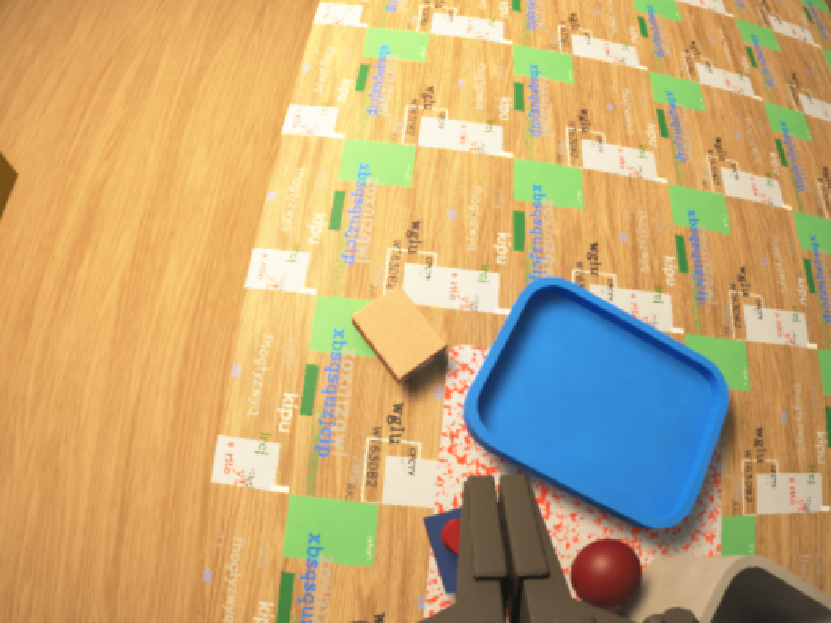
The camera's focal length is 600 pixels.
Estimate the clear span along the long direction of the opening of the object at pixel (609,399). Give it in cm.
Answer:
around 21 centimeters
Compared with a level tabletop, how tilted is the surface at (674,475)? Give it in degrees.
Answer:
around 0 degrees
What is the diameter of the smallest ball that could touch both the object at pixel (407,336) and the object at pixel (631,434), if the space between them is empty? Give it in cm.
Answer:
around 3 centimeters
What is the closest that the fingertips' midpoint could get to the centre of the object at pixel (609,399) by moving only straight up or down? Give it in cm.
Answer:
around 20 centimeters
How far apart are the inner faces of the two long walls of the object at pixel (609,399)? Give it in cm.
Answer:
around 15 centimeters
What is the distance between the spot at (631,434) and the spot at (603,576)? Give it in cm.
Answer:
around 14 centimeters
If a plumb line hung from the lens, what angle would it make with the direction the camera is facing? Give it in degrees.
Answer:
around 22 degrees
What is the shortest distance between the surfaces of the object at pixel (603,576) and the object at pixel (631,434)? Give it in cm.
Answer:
around 2 centimeters
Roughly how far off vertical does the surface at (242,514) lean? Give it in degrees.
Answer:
around 90 degrees
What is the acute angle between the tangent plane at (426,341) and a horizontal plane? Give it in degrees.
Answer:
around 0 degrees
